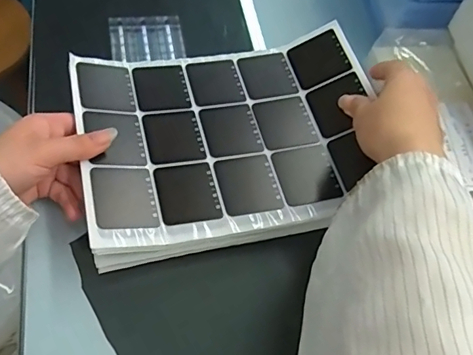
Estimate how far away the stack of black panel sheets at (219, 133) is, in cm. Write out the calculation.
Endpoints: (75, 126), (371, 87)
Actual size ≈ 26.7 cm
Apparent size = sqrt((371 - 75)^2 + (126 - 87)^2) = 299 px
Focal length ≈ 450 px
Distance = focal length * actual size / apparent size = 450 * 26.7 / 299 = 40.2 cm
